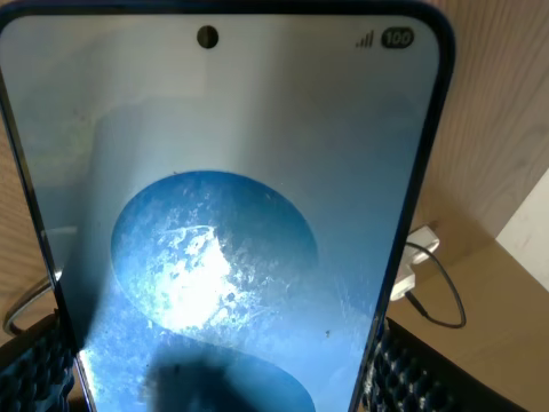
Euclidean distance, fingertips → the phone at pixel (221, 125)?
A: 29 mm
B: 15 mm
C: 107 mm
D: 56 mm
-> D
